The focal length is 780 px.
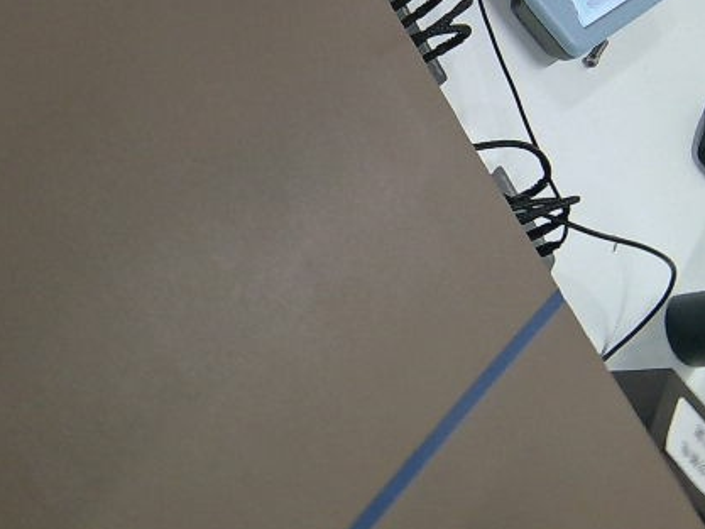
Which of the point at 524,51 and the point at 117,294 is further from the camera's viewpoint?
the point at 524,51

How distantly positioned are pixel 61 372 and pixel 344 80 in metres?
0.23

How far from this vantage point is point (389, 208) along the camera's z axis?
44.5 centimetres

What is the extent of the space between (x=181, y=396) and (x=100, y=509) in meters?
0.06

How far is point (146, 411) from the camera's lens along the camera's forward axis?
34.2 cm

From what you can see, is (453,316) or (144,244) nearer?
(144,244)

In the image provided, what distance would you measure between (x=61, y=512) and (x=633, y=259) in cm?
58.3

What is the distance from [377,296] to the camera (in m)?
0.43

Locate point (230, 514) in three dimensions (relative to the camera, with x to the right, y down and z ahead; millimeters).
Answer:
(-56, 114, 358)

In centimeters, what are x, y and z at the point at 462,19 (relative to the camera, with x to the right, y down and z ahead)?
(9.2, -20.6, 65.9)

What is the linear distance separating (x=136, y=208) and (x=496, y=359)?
23.6 cm

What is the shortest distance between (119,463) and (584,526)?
0.30 meters

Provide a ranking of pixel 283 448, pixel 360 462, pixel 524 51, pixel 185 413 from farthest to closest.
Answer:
pixel 524 51
pixel 360 462
pixel 283 448
pixel 185 413

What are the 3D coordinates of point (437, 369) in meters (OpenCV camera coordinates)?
(0.047, 0.059, 0.446)

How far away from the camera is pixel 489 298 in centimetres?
48.1

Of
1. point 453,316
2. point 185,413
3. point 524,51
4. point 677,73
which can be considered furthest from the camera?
point 677,73

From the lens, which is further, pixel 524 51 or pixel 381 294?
pixel 524 51

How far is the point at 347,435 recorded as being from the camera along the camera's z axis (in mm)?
403

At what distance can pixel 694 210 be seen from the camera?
822mm

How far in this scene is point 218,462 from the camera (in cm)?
35.8

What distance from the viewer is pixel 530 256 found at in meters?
0.51

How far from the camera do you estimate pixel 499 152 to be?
2.104 feet

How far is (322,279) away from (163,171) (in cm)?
10.1
